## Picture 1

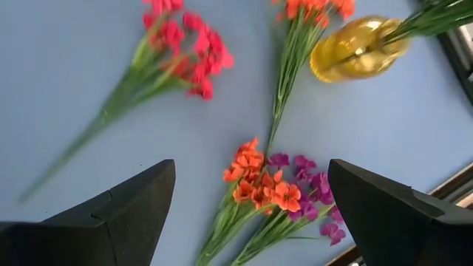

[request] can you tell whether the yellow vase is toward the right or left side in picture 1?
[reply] Right
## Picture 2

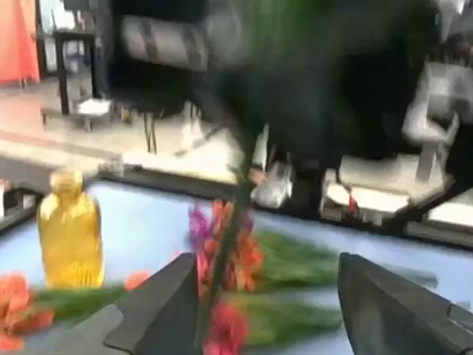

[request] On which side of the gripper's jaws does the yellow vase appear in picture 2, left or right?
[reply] Left
